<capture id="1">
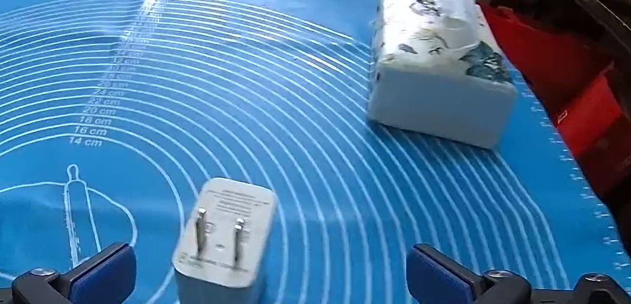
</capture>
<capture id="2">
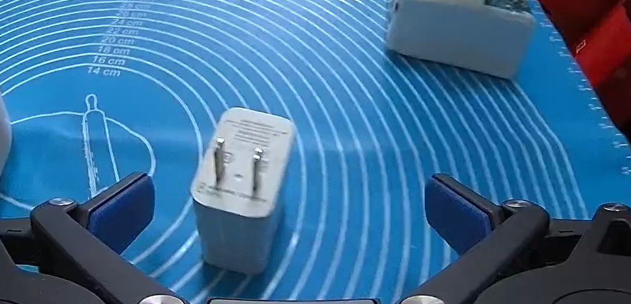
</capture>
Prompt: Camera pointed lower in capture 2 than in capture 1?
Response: yes

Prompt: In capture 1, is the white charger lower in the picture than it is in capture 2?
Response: yes

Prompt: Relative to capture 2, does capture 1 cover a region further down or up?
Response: up

